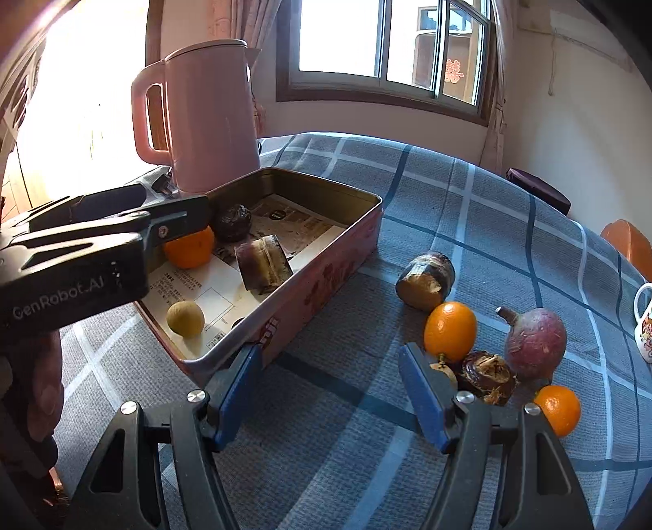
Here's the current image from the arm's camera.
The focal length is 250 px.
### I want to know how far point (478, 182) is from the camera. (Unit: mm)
approximately 294mm

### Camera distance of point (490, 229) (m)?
approximately 0.28m

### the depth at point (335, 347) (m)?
approximately 0.16m

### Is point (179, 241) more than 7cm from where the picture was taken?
yes

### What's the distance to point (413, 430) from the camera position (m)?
approximately 0.12m

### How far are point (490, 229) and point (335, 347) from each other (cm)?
approximately 27cm

